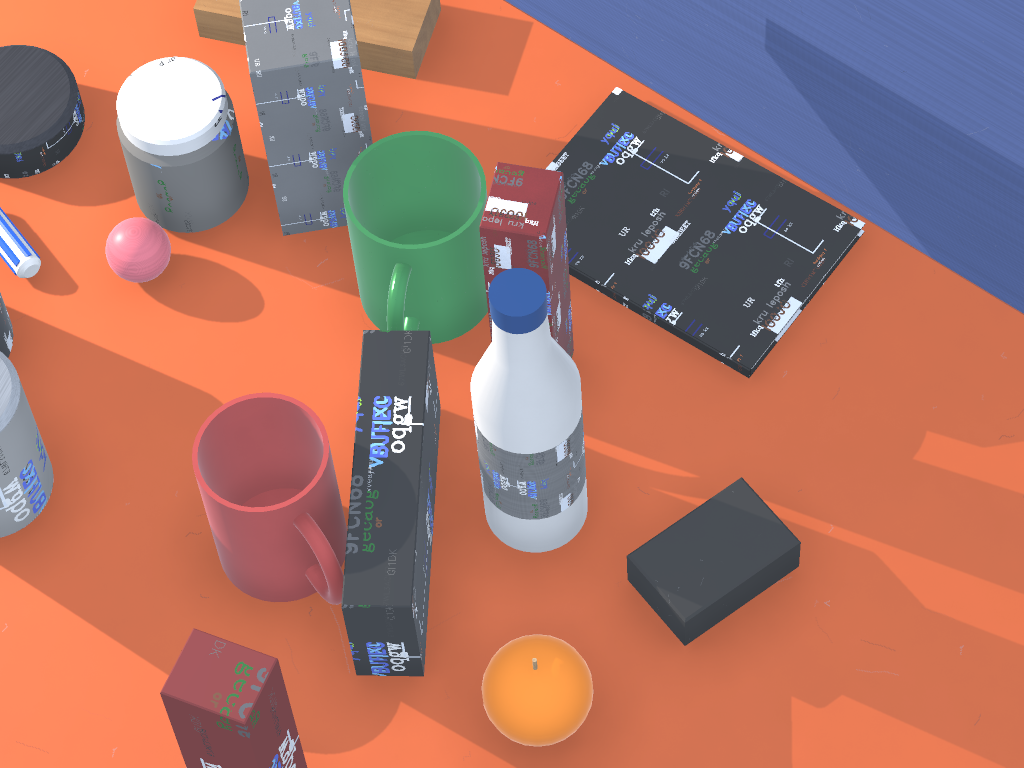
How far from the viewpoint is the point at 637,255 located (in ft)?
5.84

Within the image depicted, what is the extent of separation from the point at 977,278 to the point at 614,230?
0.60 m

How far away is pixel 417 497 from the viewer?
1612mm

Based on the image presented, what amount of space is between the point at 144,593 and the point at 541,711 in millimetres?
257

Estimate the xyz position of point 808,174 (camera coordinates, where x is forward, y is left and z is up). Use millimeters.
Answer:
(2361, -239, 169)

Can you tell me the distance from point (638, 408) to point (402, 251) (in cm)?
17.4

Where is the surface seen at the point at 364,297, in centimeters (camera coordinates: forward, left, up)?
(176.1, 8.9, 5.2)

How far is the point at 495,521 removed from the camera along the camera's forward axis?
1.68 meters

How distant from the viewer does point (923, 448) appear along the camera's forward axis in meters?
1.71

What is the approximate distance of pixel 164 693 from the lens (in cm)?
145.0

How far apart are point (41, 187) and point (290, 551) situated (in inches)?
13.66

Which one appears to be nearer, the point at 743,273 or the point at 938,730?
the point at 938,730

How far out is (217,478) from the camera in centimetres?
166.3

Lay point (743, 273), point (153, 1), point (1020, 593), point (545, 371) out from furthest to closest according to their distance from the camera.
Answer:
point (153, 1)
point (743, 273)
point (1020, 593)
point (545, 371)

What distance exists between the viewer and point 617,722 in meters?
1.63

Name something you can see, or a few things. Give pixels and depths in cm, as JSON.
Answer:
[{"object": "box", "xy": [307, 104], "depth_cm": 170.3}, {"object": "bottle", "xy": [528, 422], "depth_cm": 156.7}]

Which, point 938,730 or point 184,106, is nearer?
point 938,730

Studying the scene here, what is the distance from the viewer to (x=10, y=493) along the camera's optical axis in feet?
5.50
